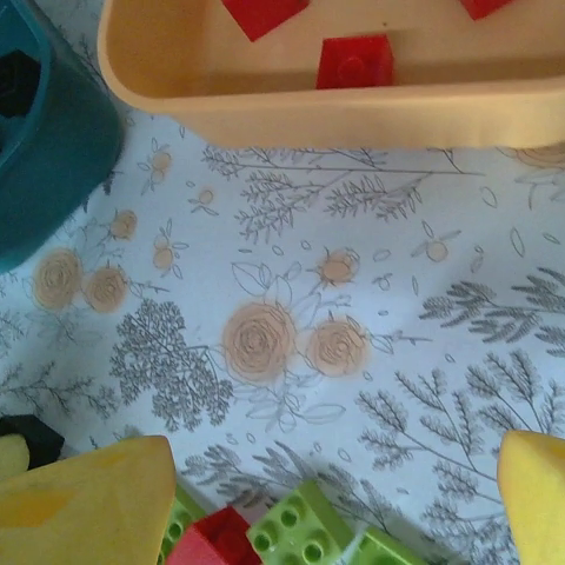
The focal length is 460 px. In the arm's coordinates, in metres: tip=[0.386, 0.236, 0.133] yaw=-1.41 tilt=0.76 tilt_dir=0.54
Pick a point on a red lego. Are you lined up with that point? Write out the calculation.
Red lego: at (352, 61)
Spot straight below the gripper: (421, 426)
Gap right in the image ≈ -0.016 m
Gap up in the image ≈ 0.165 m
Image right, in the arm's axes = (cos(yaw), sin(yaw)) = (cos(-1.41), sin(-1.41)) = (0.160, -0.987)
Image up, in the arm's axes = (-sin(yaw), cos(yaw)) = (0.987, 0.160)
Move = gap right * image right + gap up * image up = -0.016 * (0.160, -0.987) + 0.165 * (0.987, 0.160) = (0.160, 0.042) m
New position = tip + move = (0.386, 0.236) + (0.160, 0.042) = (0.546, 0.278) m
Length of the move = sqrt(0.160^2 + 0.042^2) = 0.165 m
Lined up (within 0.02 m)? 0.165 >= 0.02, so no
